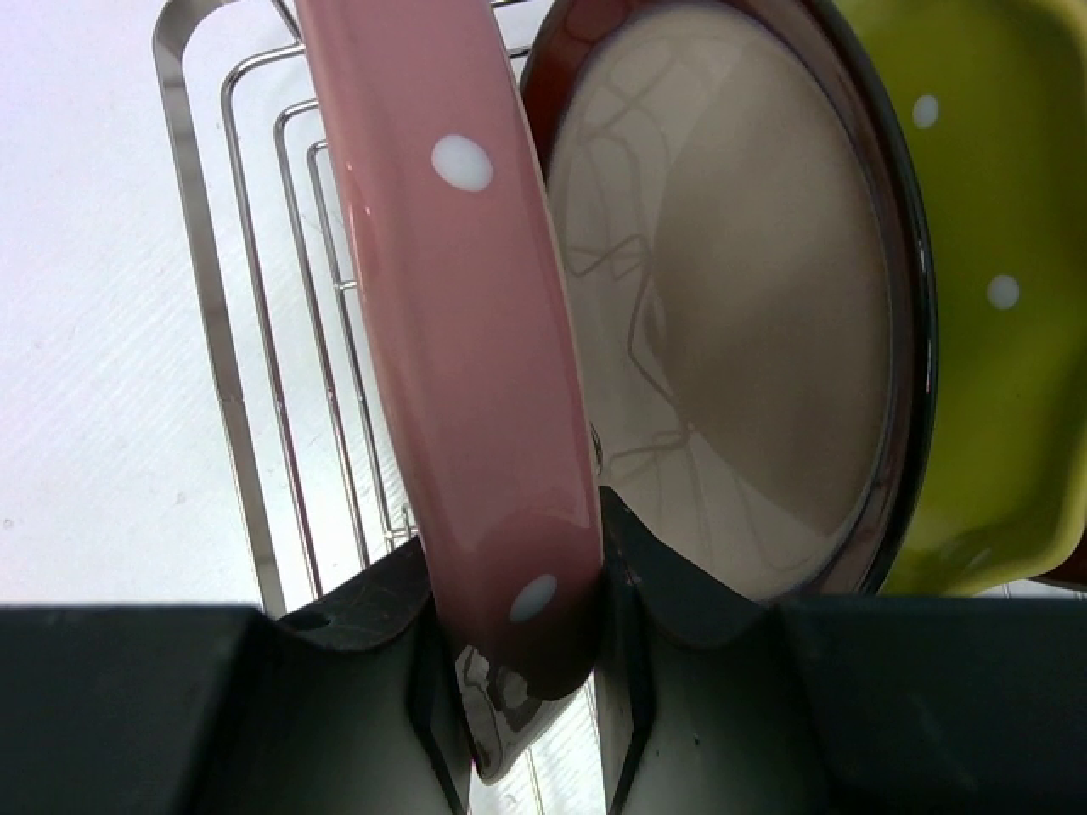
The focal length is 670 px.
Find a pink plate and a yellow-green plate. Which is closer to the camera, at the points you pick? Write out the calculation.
Pink plate: at (459, 306), depth ~ 8.0 cm
Yellow-green plate: at (985, 255), depth ~ 14.4 cm
Depths: 8.0 < 14.4
Closer to the camera: pink plate
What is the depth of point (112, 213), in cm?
31.5
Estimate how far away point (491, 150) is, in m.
0.080
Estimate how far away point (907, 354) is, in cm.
11.6
